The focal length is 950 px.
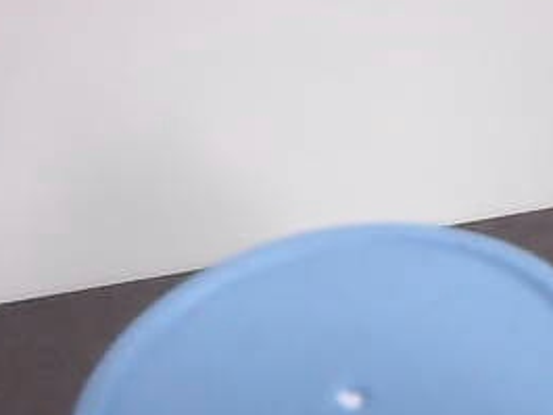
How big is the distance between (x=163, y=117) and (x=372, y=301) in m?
0.60

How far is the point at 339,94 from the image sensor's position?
720mm

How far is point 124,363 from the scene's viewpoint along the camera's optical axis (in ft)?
0.34

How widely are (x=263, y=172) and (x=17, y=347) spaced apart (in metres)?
0.22

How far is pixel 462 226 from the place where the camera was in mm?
812

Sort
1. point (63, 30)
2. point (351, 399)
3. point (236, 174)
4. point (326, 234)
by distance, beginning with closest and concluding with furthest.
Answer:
1. point (351, 399)
2. point (326, 234)
3. point (63, 30)
4. point (236, 174)

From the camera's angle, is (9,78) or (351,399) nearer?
(351,399)

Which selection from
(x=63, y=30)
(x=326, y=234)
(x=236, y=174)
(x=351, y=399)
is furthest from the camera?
(x=236, y=174)

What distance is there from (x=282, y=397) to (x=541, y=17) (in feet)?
2.25

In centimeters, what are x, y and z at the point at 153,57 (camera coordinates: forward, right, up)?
(67.0, -8.4, 10.3)

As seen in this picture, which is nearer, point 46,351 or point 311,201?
point 46,351

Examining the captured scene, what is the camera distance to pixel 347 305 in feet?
0.34

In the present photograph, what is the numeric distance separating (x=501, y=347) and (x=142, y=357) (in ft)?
0.12

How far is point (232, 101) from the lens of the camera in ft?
2.29

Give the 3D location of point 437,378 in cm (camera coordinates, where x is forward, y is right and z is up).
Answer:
(9.3, 1.6, -1.7)

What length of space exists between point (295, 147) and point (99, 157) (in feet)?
0.47

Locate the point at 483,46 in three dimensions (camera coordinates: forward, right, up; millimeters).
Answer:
(729, 160, 126)

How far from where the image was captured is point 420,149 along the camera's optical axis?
0.76m

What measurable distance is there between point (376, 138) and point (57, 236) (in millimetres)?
251

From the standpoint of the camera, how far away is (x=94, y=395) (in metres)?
0.10

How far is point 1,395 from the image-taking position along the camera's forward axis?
65.0 cm

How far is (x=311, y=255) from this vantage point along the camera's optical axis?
0.360ft

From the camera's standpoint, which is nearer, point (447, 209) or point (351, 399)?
point (351, 399)
